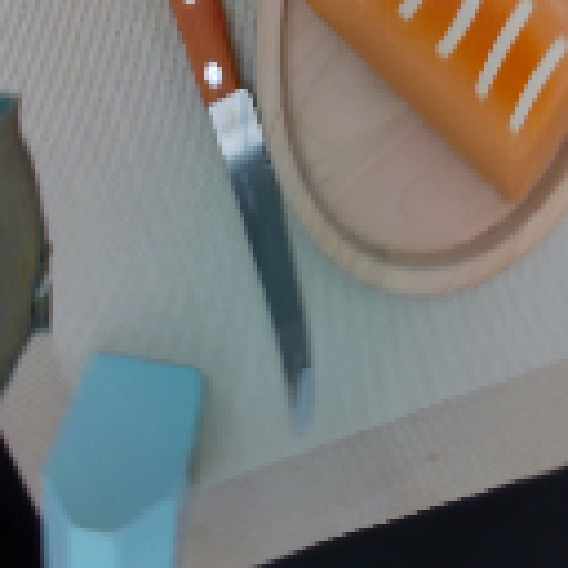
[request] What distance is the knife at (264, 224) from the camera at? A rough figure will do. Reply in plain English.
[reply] It's about 20 cm away.
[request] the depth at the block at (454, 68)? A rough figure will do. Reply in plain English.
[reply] It's about 16 cm away.
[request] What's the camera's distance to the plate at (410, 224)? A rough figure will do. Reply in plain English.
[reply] Approximately 20 cm.
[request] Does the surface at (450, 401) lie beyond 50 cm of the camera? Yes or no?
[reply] no
